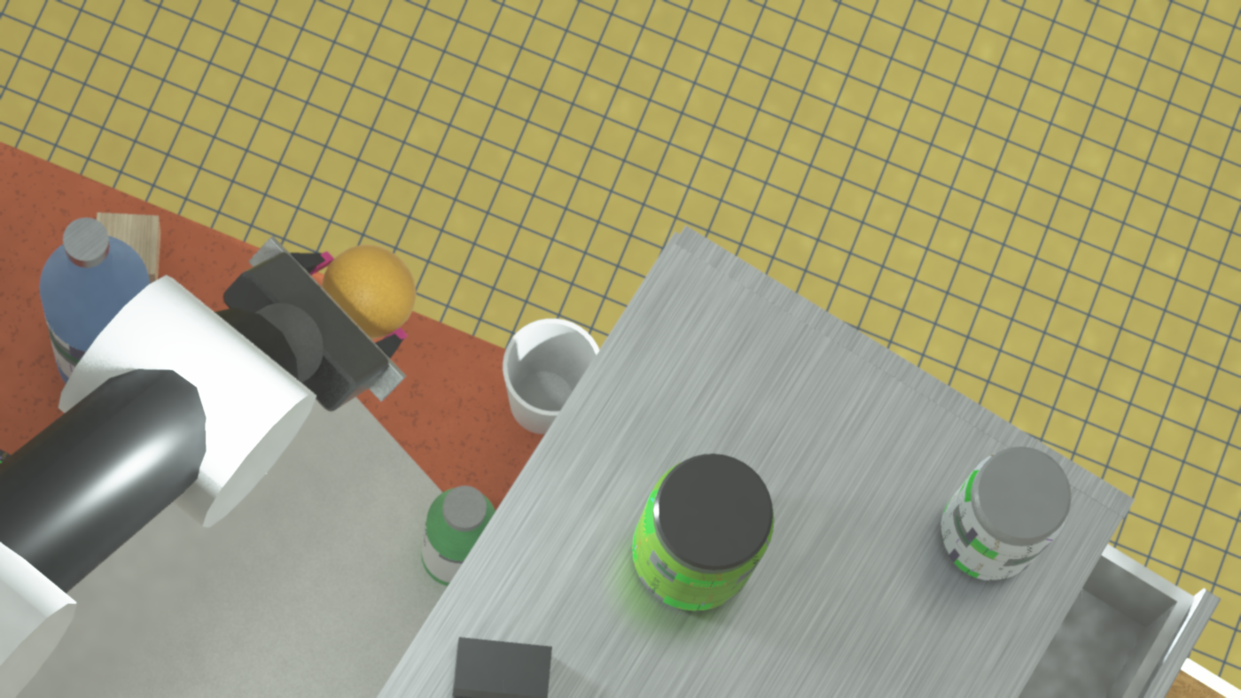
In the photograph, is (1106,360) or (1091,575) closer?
(1091,575)

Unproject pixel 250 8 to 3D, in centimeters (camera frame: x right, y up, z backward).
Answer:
(-37.8, 34.8, -375.5)

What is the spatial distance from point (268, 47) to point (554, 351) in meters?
1.121

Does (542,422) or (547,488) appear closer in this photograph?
(547,488)

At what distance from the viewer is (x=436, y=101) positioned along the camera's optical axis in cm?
374.7

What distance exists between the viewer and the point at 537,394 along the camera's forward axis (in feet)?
9.020

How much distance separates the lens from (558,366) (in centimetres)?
273.9

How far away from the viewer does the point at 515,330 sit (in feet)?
12.111

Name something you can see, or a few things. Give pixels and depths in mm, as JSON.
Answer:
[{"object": "cup", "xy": [545, 370], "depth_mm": 2753}]

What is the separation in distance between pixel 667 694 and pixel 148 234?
0.718 m

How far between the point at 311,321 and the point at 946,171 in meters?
1.614

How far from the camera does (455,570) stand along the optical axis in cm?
264.7

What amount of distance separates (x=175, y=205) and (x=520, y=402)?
112.9 centimetres

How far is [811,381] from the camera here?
223.1 centimetres

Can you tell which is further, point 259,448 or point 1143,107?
point 1143,107

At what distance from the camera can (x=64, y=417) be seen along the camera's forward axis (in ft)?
6.742

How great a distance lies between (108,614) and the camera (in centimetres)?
268.1

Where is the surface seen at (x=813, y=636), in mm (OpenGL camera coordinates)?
(115, -171, -2191)
